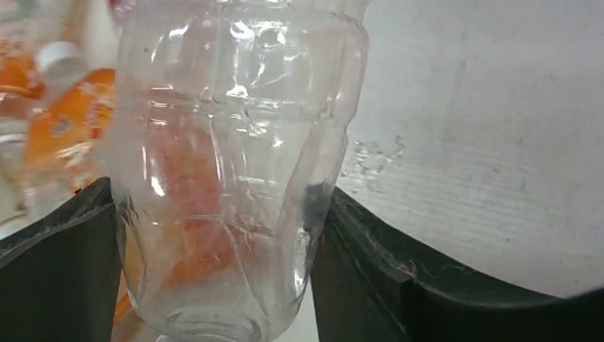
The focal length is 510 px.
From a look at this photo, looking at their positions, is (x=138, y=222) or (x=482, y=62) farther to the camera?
(x=482, y=62)

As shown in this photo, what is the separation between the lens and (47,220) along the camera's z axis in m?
0.103

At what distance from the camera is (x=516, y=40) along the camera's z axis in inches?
10.76

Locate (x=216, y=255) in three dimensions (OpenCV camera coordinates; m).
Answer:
(-0.021, 0.020, 0.123)

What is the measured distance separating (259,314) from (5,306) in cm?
7.4

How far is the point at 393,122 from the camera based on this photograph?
0.288m

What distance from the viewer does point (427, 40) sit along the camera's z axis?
0.944 ft

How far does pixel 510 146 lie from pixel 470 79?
0.130 ft

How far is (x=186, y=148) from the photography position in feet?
0.388

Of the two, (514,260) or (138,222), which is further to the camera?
(514,260)

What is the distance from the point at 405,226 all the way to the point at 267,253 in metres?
0.164

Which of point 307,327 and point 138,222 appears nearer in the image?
point 138,222

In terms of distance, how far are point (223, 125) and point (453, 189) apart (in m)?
0.182

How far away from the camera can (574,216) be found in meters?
0.256

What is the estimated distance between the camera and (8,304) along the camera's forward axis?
0.064 metres

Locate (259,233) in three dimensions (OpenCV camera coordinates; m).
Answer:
(-0.011, 0.015, 0.125)

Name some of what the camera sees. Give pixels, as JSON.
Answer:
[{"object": "clear ribbed bottle", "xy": [247, 71]}]

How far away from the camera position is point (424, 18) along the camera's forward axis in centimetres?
29.0
